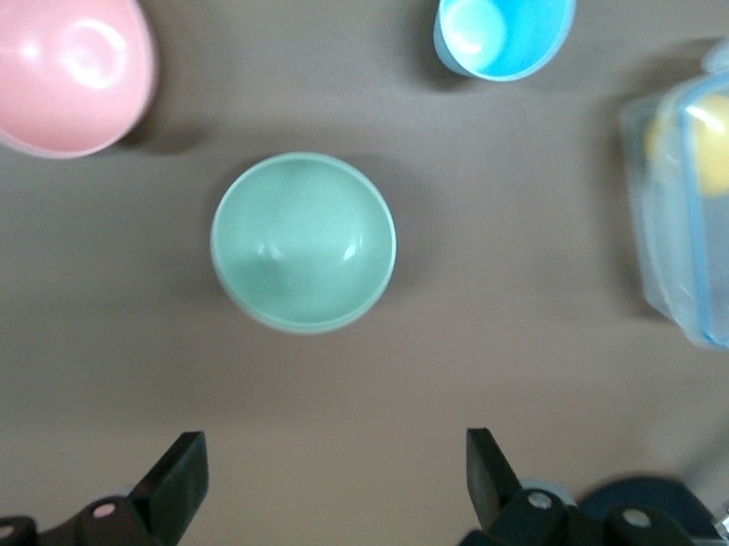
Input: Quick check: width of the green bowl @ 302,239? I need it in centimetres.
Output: 14.1 centimetres
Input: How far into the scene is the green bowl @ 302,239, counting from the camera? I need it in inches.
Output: 14.4 inches.
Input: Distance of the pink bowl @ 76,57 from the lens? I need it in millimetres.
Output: Maybe 318 millimetres.
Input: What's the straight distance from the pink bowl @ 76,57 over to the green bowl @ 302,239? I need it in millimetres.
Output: Around 209 millimetres, point to point.
